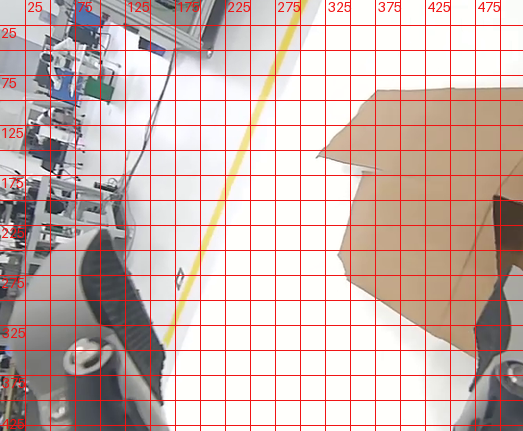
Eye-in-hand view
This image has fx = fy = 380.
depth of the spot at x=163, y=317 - 2.6 m.
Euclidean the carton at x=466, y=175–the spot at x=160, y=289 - 2.8 m.
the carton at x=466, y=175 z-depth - 0.2 m.
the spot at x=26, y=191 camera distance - 3.8 m.
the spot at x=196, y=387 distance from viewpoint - 0.5 m.
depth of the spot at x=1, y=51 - 6.9 m.
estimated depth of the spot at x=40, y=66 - 7.1 m.
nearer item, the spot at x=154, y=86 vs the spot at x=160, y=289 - The spot at x=160, y=289.
